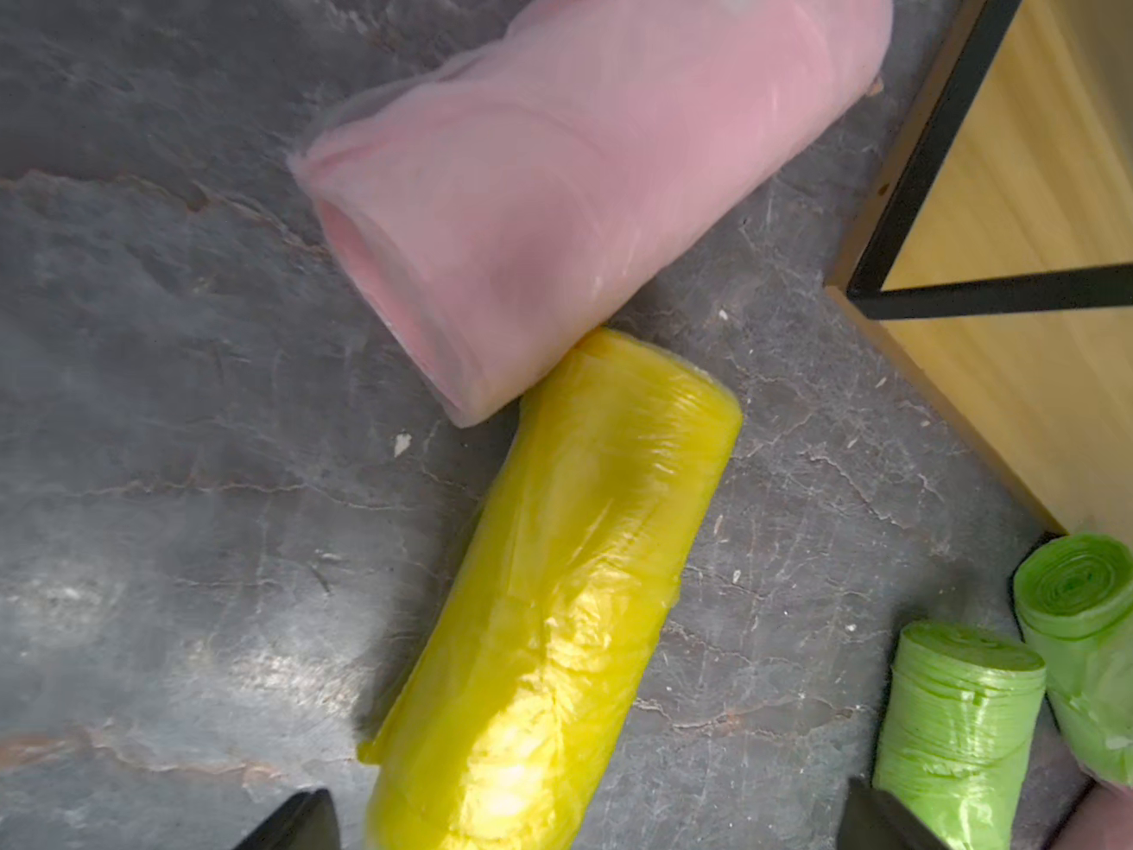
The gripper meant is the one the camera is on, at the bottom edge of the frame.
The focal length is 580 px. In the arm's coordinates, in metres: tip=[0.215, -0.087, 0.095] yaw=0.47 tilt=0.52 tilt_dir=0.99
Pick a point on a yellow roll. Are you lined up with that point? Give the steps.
Yellow roll: at (551, 628)
Spot straight below the gripper: (498, 701)
Offset right in the picture ≈ 0.013 m
Offset up in the picture ≈ 0.015 m
Picture right, in the arm's axes = (cos(yaw), sin(yaw)) = (cos(0.47), sin(0.47)) = (0.892, 0.453)
Picture up, in the arm's axes = (-sin(yaw), cos(yaw)) = (-0.453, 0.892)
Move = offset right × picture right + offset up × picture up = 0.013 × (0.892, 0.453) + 0.015 × (-0.453, 0.892) = (0.005, 0.019) m
Goal = tip + move = (0.215, -0.087) + (0.005, 0.019) = (0.220, -0.068) m
Distance to move = √(0.005² + 0.019²) = 0.01965 m
Lined up (within 0.02 m)? 0.01965 < 0.02, so yes
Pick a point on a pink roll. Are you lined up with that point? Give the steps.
Pink roll: at (579, 179)
Spot straight below the gripper: (498, 701)
Offset right in the picture ≈ 0.018 m
Offset up in the picture ≈ 0.102 m
Picture right, in the arm's axes = (cos(yaw), sin(yaw)) = (cos(0.47), sin(0.47)) = (0.892, 0.453)
Picture up, in the arm's axes = (-sin(yaw), cos(yaw)) = (-0.453, 0.892)
Move = offset right × picture right + offset up × picture up = 0.018 × (0.892, 0.453) + 0.102 × (-0.453, 0.892) = (-0.030, 0.099) m
Goal = tip + move = (0.215, -0.087) + (-0.030, 0.099) = (0.185, 0.012) m
Distance to move = √((-0.030)² + 0.099²) = 0.103 m
Lined up (within 0.02 m)? 0.103 ≥ 0.02, so no
